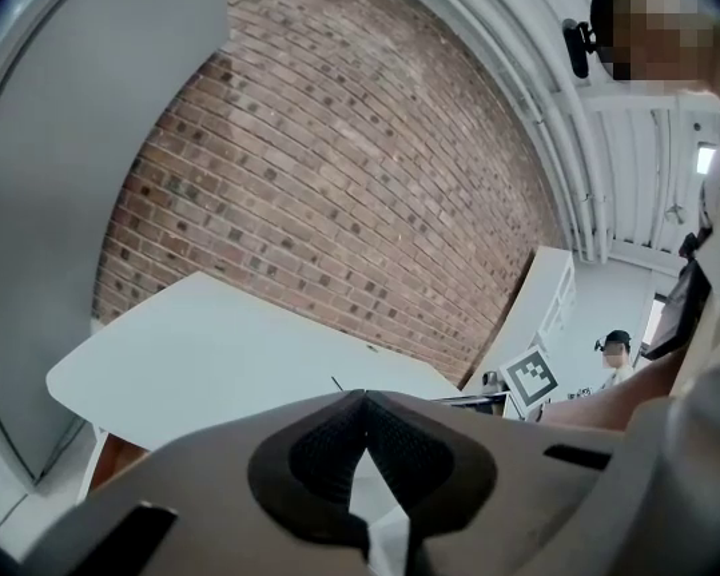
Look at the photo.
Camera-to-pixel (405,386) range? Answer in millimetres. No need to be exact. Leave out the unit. 675
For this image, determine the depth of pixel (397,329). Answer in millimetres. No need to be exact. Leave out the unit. 1013
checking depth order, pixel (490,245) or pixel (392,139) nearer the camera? pixel (392,139)
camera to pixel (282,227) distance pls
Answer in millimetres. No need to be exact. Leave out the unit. 684
